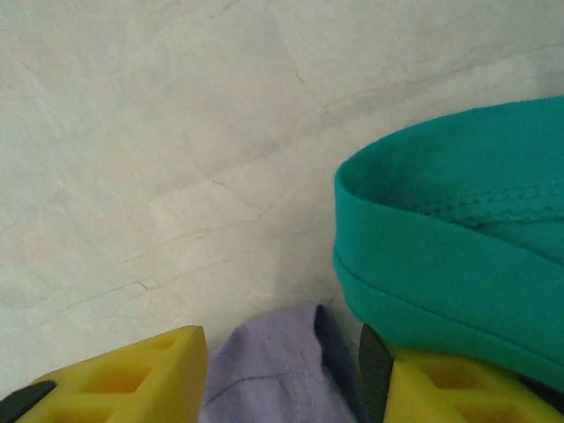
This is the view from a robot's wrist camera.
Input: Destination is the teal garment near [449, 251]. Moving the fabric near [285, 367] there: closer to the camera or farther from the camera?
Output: closer
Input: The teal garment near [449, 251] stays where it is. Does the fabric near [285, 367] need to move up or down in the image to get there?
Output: up
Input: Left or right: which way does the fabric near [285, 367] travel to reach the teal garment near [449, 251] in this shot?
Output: right
